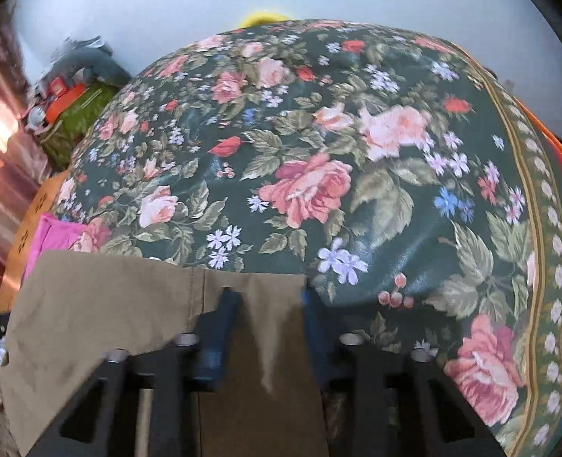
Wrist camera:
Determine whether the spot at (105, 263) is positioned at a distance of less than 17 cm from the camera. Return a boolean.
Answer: true
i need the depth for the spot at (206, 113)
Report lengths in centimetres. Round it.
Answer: approximately 28 cm
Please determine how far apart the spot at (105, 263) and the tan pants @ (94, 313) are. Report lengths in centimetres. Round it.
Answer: approximately 3 cm
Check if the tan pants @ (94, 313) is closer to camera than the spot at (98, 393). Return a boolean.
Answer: false
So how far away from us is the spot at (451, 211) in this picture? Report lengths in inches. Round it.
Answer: approximately 4 in
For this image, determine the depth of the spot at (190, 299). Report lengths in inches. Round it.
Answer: approximately 4 in
